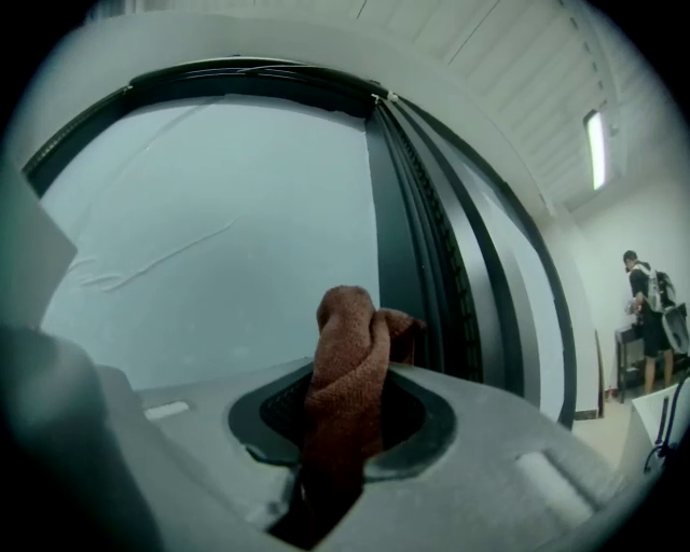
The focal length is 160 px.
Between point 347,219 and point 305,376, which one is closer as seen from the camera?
point 305,376

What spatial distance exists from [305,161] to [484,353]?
28.5 cm

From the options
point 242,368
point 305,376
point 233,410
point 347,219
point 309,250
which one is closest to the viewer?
point 233,410

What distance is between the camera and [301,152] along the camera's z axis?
0.21 m

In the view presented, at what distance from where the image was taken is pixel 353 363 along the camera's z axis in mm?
74

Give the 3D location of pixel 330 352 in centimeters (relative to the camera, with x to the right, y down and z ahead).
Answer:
(-0.8, 3.9, 7.8)

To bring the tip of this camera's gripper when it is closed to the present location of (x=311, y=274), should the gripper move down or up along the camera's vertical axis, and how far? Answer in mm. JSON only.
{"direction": "up", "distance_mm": 54}

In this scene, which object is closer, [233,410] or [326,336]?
[233,410]

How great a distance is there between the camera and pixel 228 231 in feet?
0.43

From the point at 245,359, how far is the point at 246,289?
5.4 cm

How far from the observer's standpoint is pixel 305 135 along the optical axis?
243 millimetres

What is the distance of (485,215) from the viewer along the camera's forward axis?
0.12m

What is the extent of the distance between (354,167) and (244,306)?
0.26m

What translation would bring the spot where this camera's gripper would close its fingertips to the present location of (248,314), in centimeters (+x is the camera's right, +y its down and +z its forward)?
(-6.8, -2.3, 0.8)

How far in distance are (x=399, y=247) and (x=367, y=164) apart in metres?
0.21

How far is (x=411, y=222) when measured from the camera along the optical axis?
0.447 ft

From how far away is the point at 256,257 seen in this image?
0.438ft

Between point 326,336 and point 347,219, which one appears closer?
point 326,336

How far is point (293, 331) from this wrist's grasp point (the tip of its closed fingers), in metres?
0.04

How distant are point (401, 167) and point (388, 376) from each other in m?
0.20

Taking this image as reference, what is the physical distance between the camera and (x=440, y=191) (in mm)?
118

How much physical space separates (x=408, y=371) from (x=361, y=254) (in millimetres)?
122

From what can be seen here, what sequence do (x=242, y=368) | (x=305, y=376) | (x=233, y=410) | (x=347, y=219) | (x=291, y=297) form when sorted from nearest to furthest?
(x=233, y=410), (x=305, y=376), (x=242, y=368), (x=291, y=297), (x=347, y=219)

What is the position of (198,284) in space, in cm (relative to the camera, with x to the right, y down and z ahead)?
(-11.9, 0.7, 10.7)

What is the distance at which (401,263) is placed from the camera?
0.14m

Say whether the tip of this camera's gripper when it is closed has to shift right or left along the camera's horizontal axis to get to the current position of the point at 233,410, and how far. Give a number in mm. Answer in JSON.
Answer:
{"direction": "left", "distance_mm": 31}

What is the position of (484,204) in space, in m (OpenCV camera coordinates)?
(0.149, -0.076, 0.136)
